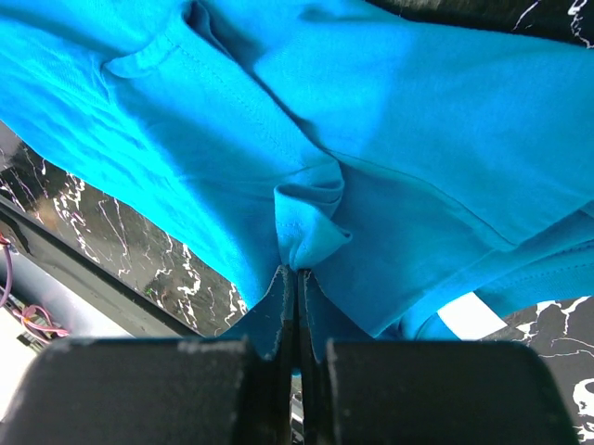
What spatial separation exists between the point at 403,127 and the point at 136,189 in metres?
0.191

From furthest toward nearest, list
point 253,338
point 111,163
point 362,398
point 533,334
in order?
point 111,163
point 533,334
point 253,338
point 362,398

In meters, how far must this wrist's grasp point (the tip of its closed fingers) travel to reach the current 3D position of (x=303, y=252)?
0.009

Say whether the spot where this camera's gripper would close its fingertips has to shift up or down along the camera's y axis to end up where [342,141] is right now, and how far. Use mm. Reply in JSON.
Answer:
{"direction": "up", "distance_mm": 53}

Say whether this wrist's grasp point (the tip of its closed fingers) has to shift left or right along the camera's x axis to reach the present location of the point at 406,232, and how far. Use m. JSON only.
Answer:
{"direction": "right", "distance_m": 0.051}

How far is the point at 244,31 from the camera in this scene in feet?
0.456

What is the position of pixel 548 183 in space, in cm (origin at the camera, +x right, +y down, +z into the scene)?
(8.1, -1.4, 11.8)

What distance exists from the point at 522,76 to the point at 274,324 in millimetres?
99

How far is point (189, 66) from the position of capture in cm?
16.1

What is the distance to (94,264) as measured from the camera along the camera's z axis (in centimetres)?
44.9

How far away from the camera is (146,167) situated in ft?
0.749

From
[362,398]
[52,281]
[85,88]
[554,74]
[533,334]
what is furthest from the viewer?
[52,281]

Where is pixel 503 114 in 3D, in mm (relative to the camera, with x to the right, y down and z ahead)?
(64, -35, 113)

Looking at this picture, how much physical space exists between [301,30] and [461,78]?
56 mm

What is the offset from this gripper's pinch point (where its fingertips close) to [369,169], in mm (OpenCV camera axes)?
(30, -43, 0)

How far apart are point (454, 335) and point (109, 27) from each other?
0.762ft

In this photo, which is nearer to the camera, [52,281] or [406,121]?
[406,121]

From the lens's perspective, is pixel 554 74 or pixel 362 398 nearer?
pixel 362 398

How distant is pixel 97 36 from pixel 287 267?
157 millimetres

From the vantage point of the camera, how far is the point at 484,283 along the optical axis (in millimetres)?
158

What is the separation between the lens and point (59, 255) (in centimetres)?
49.0

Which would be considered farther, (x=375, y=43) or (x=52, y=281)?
(x=52, y=281)

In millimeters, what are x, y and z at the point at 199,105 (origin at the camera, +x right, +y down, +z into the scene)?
(-49, -58, 173)

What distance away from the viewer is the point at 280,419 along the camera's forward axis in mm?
64

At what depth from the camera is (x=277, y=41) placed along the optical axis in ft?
0.436

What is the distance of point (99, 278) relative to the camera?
18.29 inches
